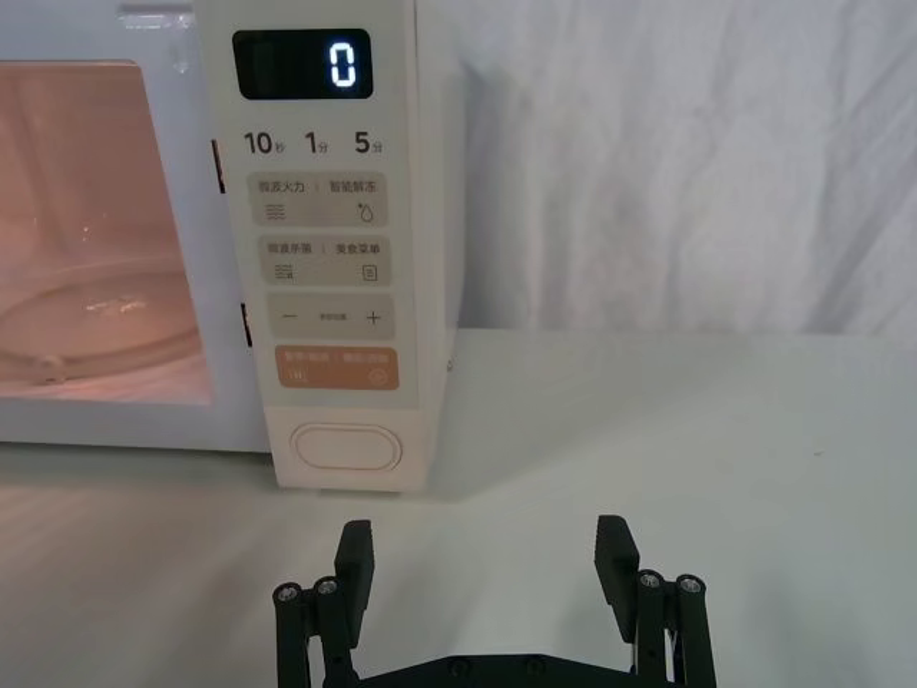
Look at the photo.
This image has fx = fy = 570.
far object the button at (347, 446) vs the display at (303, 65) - the button
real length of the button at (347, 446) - 56 mm
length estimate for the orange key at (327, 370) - 59 mm
